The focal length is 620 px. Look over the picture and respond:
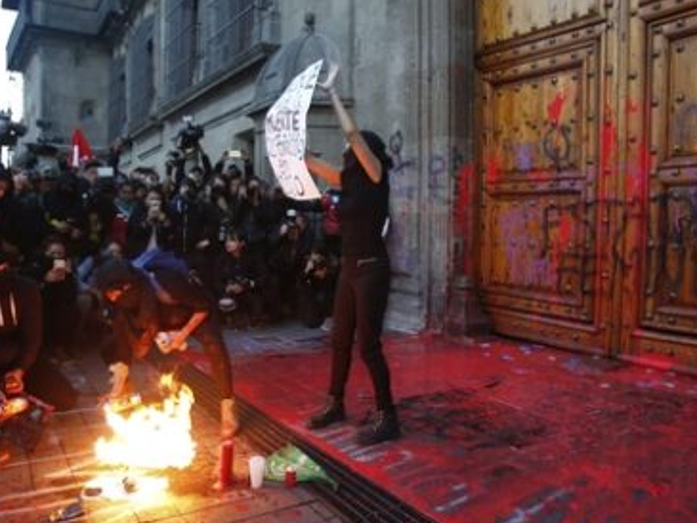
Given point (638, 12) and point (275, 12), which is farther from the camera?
point (275, 12)

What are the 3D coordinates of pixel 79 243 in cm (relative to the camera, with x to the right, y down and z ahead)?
(-303, -21, 715)

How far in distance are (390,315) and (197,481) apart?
4162 millimetres

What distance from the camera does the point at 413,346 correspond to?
20.7 feet

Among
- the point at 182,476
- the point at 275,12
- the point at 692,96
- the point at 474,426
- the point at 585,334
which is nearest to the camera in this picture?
the point at 182,476

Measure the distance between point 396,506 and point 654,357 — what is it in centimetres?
310

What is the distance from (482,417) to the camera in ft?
13.5

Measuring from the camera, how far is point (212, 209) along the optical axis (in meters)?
7.60

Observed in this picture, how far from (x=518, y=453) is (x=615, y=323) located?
237 cm

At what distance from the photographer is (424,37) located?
6744 millimetres

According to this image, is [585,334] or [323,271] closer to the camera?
[585,334]

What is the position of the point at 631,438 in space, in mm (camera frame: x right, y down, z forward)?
(1674, 1042, 3642)

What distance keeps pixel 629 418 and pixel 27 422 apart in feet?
12.5

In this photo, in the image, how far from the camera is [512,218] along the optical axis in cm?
636

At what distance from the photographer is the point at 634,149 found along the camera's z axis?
5.08m

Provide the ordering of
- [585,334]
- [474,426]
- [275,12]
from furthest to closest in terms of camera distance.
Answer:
1. [275,12]
2. [585,334]
3. [474,426]

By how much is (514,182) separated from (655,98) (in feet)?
5.42

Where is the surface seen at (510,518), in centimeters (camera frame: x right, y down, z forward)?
(74, 116, 281)

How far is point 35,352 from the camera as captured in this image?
4.33 m

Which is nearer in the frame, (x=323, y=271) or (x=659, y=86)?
(x=659, y=86)

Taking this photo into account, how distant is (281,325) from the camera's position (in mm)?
8027

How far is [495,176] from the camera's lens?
6555mm

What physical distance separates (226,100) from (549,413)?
1069 cm
